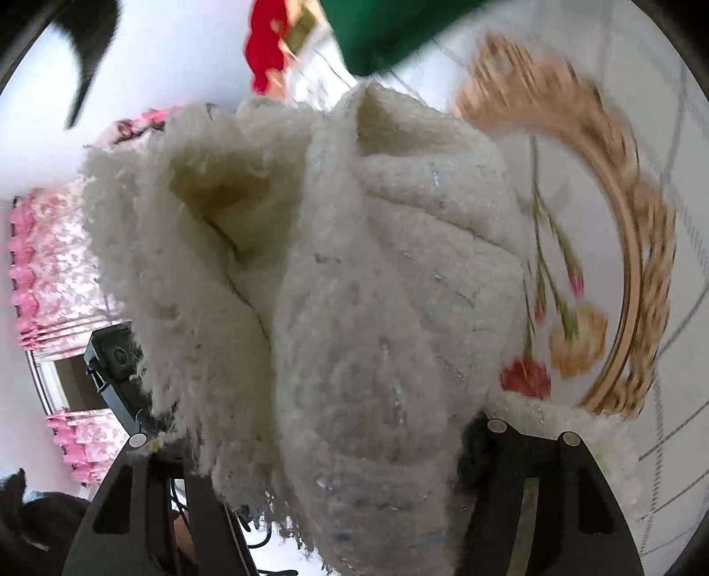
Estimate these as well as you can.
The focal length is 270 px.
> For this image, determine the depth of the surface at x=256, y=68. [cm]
About 72.6 cm.
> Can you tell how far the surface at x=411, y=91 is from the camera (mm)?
About 242 mm.
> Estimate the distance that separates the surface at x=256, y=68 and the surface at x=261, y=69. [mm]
About 19 mm.
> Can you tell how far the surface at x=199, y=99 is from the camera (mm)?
About 1236 mm.
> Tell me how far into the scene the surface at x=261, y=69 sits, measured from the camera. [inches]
About 28.8 in.
